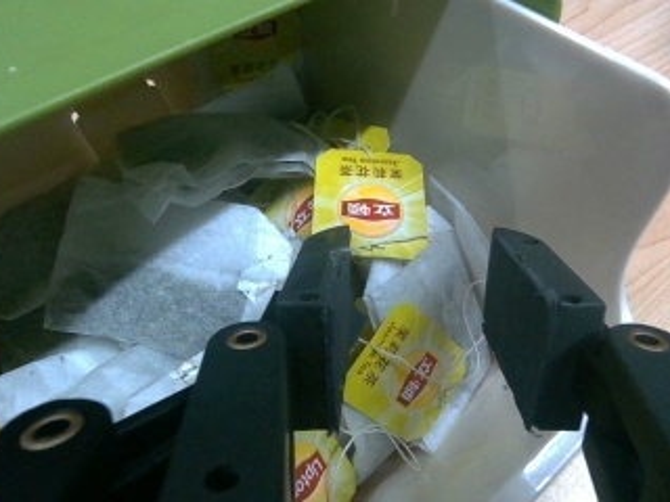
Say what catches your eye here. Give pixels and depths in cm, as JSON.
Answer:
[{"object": "box wall", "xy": [566, 137], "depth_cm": 8.8}, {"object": "yellow tag", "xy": [407, 375], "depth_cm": 11.2}]

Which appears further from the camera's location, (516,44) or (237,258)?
(237,258)

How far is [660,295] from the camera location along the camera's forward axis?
172 millimetres

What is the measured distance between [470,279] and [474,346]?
0.019 meters

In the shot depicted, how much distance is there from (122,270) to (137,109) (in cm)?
5.9

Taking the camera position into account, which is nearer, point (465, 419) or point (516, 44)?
point (516, 44)

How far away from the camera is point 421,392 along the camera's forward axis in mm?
114

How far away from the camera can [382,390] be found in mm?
110

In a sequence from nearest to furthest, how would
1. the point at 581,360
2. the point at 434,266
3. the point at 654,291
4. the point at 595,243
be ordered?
the point at 581,360 → the point at 595,243 → the point at 434,266 → the point at 654,291

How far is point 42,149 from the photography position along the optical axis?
139 millimetres

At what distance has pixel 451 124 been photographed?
11.5 cm

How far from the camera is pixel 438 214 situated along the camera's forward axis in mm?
135

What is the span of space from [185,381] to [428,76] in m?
0.095

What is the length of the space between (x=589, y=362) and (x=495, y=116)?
0.192 feet

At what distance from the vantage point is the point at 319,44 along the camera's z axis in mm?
148

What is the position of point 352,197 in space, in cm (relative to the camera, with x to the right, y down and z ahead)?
(0.5, -1.3, 11.3)

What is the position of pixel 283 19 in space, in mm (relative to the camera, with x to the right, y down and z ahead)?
(-16, -75, 149)

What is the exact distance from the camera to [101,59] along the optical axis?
2.50 inches
